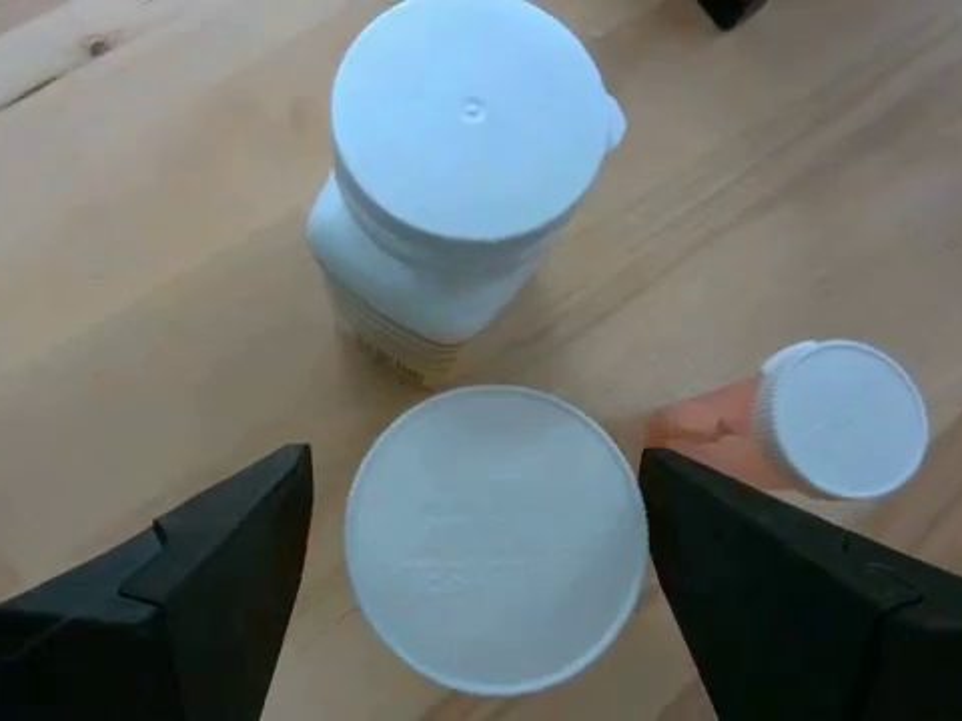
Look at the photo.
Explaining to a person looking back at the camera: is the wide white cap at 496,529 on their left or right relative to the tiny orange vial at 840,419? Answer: Right
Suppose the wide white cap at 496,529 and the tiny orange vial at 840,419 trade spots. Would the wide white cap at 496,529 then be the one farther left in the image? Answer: No
